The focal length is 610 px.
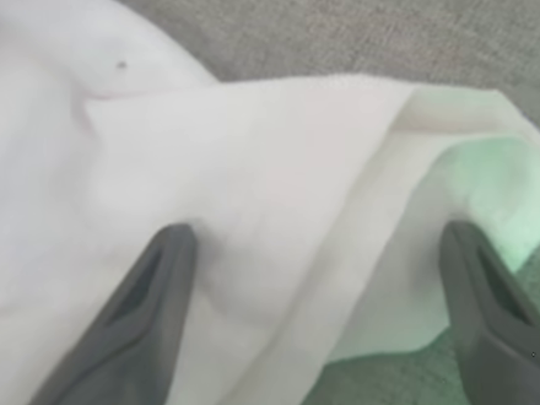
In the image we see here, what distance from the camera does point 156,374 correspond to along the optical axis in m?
0.085

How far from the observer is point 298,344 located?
0.331 ft

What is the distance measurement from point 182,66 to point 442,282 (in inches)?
2.34

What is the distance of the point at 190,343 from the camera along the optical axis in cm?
10.4

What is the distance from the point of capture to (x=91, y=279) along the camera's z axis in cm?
10.8

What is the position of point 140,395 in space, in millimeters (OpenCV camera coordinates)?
(-17, 25, 83)

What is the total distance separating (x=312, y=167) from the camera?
99 mm

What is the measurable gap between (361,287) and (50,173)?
0.191ft

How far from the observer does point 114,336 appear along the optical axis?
3.24 inches

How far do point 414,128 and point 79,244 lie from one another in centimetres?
6.1

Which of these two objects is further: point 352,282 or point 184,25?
point 184,25

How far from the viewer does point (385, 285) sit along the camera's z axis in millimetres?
102

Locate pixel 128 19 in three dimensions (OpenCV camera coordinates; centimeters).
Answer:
(-2.7, -3.5, 11.3)

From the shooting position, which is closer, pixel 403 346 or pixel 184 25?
pixel 403 346

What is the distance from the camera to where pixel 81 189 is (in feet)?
0.362

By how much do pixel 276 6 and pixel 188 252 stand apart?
55 mm

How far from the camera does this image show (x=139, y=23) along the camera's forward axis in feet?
0.370

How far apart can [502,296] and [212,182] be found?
0.050 m

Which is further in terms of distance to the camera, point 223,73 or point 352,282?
point 223,73

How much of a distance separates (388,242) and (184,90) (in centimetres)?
4.4

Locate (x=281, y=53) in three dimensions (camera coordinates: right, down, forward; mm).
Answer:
(2, -30, 119)
